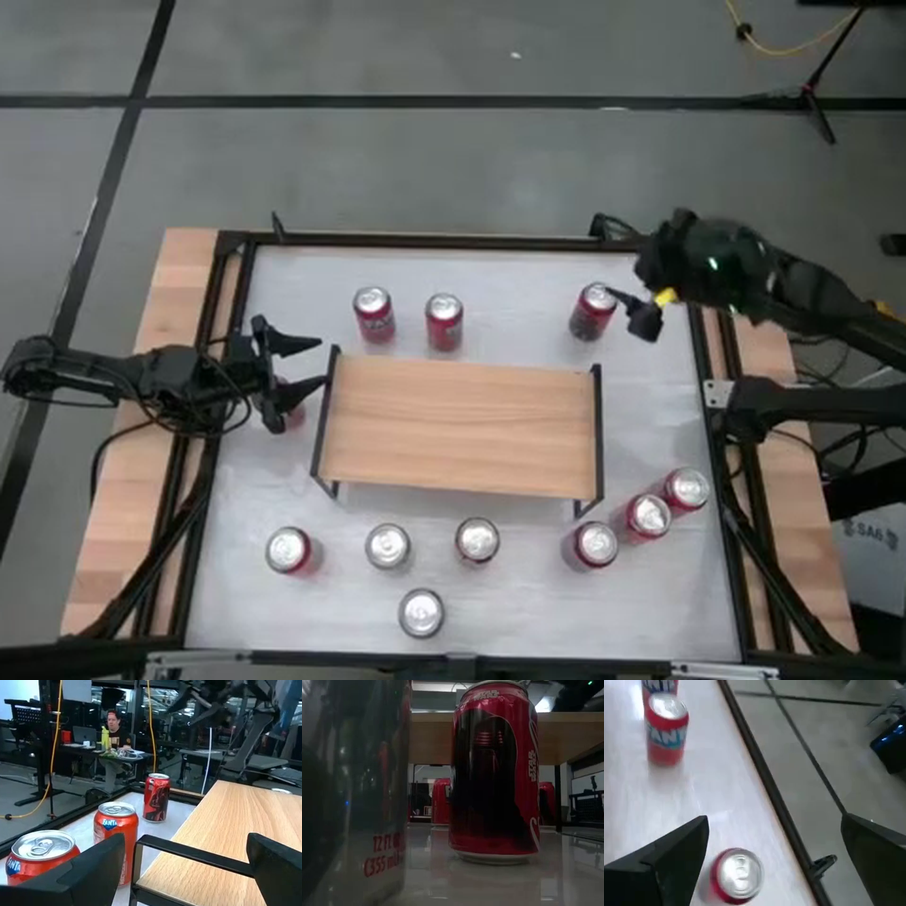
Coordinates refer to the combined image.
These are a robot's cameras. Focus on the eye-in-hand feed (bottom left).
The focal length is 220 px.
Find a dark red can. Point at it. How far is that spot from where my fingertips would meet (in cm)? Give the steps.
Where the fingertips would meet: at (185, 841), depth: about 11.0 cm
Dark red can: at (157, 798), depth: about 55.8 cm
Forward = object depth - fingertip depth = 55.8 - 11.0 = 44.8 cm
Right of the fingertips: about -3.0 cm
Down from the fingertips: about -3.2 cm
Total distance = sqrt(forward^2 + right^2 + down^2) = sqrt(44.8^2 + (-3.0)^2 + (-3.2)^2) = 45.0 cm
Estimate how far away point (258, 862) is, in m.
0.094
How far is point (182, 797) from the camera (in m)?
0.796
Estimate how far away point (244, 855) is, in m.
0.190
